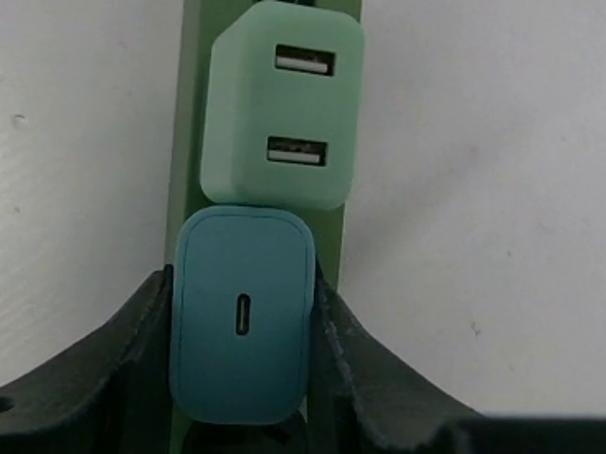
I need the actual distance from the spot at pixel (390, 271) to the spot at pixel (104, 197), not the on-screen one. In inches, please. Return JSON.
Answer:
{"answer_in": 3.8}
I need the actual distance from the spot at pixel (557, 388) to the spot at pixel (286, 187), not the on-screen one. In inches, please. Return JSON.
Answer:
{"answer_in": 6.7}
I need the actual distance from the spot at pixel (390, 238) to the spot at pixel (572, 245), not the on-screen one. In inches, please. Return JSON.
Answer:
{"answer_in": 3.0}
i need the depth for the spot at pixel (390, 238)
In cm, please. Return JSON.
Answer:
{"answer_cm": 21.6}
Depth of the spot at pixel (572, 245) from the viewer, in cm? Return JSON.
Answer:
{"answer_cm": 24.2}
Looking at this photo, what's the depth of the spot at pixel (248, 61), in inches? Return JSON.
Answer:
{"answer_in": 4.8}
